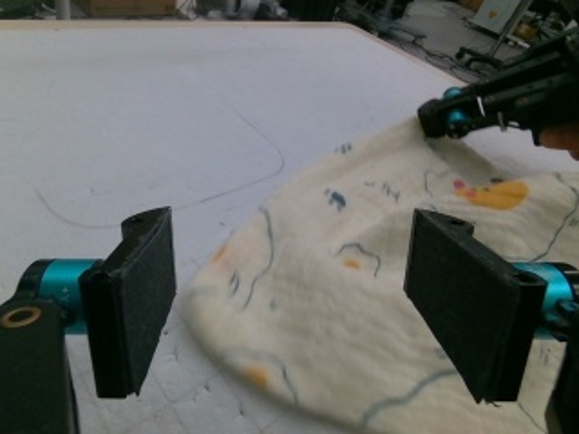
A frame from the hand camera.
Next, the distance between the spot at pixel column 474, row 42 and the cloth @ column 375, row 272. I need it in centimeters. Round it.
451
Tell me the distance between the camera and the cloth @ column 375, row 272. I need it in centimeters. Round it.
19
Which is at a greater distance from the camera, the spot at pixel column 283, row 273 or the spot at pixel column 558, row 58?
spot at pixel column 558, row 58
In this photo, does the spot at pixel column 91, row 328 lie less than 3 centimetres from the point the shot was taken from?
no
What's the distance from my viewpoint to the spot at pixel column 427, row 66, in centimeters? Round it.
53
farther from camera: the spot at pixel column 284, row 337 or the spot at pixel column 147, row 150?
spot at pixel column 147, row 150
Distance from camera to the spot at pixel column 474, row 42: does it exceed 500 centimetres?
no
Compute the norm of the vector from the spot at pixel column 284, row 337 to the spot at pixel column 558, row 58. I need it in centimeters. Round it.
25
